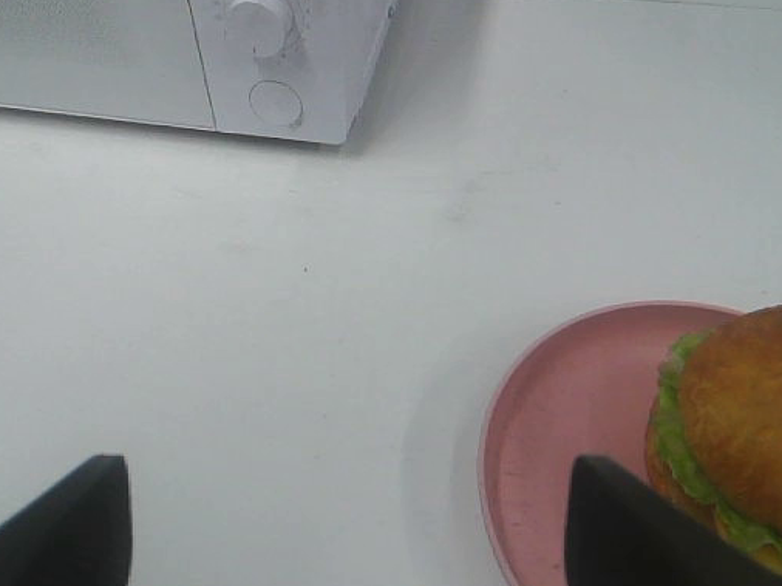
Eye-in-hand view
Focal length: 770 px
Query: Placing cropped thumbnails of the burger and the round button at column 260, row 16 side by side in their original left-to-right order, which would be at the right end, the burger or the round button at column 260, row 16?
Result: the burger
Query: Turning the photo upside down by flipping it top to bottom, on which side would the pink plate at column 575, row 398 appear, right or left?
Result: right
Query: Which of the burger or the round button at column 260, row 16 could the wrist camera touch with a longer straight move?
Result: the round button
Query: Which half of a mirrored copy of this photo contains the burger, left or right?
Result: left
